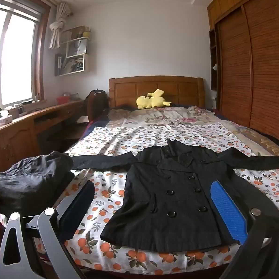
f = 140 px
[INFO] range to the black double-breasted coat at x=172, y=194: 1.5 ft
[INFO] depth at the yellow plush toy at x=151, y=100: 6.3 ft
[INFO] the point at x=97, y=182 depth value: 1.8 ft
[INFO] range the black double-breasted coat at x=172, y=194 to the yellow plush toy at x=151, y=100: 5.4 ft
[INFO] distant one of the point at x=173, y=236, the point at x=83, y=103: the point at x=83, y=103
